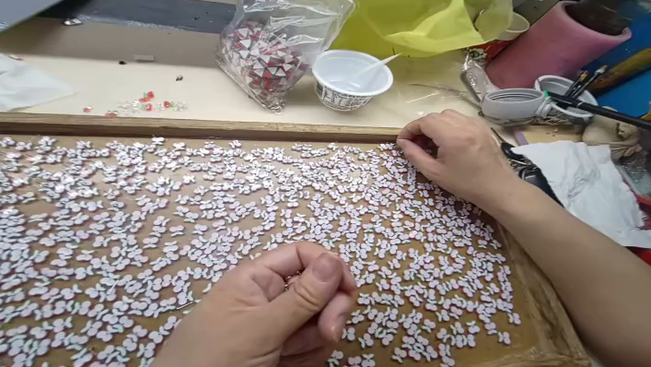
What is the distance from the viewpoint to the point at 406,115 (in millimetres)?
334

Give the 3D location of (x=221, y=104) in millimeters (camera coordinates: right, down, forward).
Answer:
(-109, -110, 293)

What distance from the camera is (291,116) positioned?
30.2cm

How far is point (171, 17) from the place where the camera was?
1.112ft

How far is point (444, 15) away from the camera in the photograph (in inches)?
9.11

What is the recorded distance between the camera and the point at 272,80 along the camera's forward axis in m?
0.27

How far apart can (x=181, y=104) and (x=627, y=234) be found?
0.47 meters

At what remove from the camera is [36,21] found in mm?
297

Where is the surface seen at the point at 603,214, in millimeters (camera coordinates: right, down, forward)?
(281, 39, 296)

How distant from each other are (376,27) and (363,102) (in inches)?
4.13

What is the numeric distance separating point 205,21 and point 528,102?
419mm

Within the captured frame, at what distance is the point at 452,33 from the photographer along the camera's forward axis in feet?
0.79

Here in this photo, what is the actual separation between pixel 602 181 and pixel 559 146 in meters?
0.07

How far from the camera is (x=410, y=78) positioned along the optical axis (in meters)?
0.37

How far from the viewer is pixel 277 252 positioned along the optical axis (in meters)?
0.18

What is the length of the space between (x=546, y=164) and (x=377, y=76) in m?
0.22

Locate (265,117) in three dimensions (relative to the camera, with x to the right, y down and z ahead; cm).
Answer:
(-6.3, -9.3, 29.7)

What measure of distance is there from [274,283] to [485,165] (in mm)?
192
